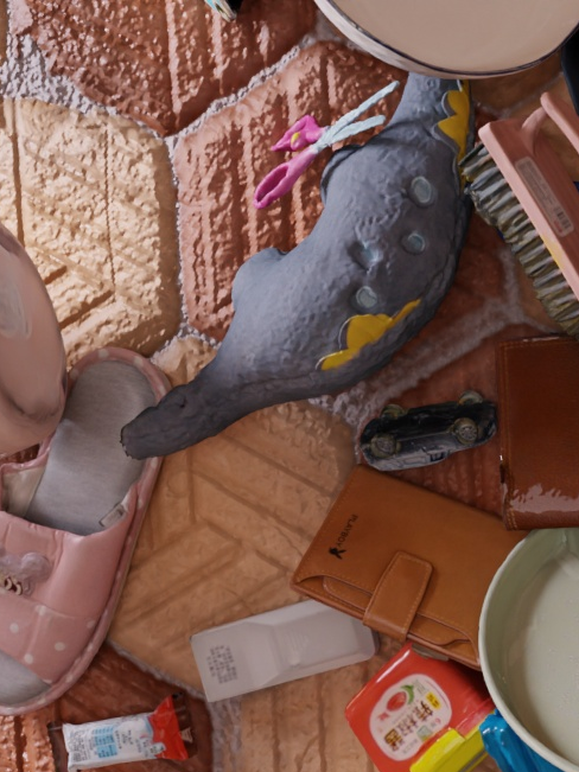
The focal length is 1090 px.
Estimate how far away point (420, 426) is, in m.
0.678
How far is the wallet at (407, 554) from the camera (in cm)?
67.8
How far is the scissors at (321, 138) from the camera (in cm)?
66.6
